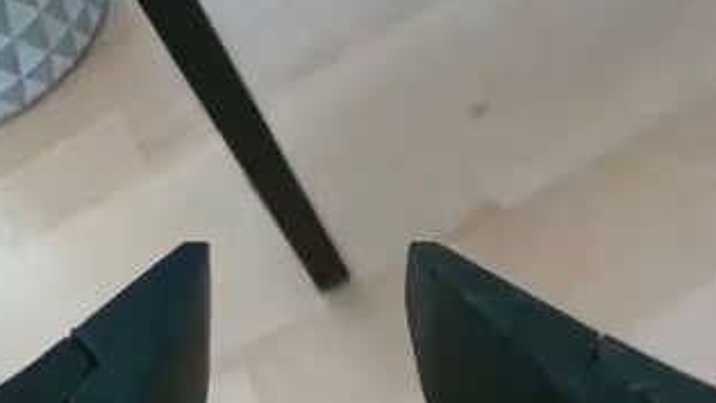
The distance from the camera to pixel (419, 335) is 10.2 centimetres.
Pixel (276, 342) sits 23.0 centimetres from the camera.
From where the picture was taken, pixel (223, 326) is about 23.8 centimetres away.
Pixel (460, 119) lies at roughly 25.8 centimetres from the camera.
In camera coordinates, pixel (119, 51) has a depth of 33.3 centimetres.
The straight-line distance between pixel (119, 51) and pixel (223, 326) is 16.2 centimetres.
